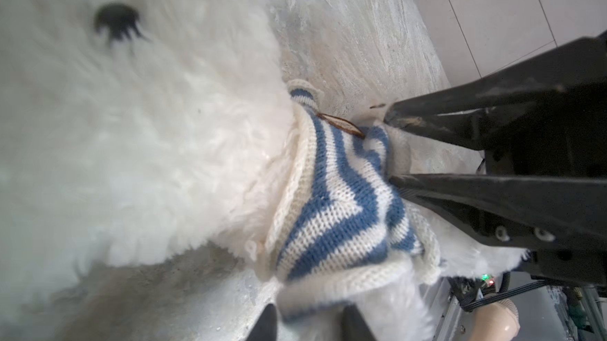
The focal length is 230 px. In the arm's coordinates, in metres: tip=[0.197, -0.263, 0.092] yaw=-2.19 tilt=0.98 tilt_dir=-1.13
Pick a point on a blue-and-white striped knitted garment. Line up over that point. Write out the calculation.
Blue-and-white striped knitted garment: pixel (346, 245)
Spot straight below the gripper: (306, 316)
Offset right in the picture ~ 0.006 m
Offset up in the picture ~ 0.024 m
Picture right, in the arm's axes = (cos(yaw), sin(yaw)) = (cos(-2.19), sin(-2.19)) = (-0.580, -0.814)
Picture up, in the arm's axes = (-sin(yaw), cos(yaw)) = (0.814, -0.580)
Move = offset right * picture right + offset up * picture up = 0.006 * (-0.580, -0.814) + 0.024 * (0.814, -0.580) = (0.016, -0.019) m
Goal = tip + move = (0.197, -0.263) + (0.016, -0.019) = (0.213, -0.282) m
Distance to move = sqrt(0.016**2 + (-0.019)**2) = 0.025 m
Lined up before moving (within 0.02 m)? 0.025 >= 0.02, so no
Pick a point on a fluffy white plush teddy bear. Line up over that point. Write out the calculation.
Fluffy white plush teddy bear: pixel (146, 120)
Spot straight below the gripper: (306, 316)
Offset right in the picture ~ -0.065 m
Offset up in the picture ~ 0.053 m
Picture right, in the arm's axes = (cos(yaw), sin(yaw)) = (cos(-2.19), sin(-2.19)) = (-0.580, -0.814)
Picture up, in the arm's axes = (-sin(yaw), cos(yaw)) = (0.814, -0.580)
Move = offset right * picture right + offset up * picture up = -0.065 * (-0.580, -0.814) + 0.053 * (0.814, -0.580) = (0.081, 0.022) m
Goal = tip + move = (0.197, -0.263) + (0.081, 0.022) = (0.278, -0.241) m
Distance to move = sqrt(0.081**2 + 0.022**2) = 0.084 m
Lined up before moving (within 0.02 m)? 0.084 >= 0.02, so no
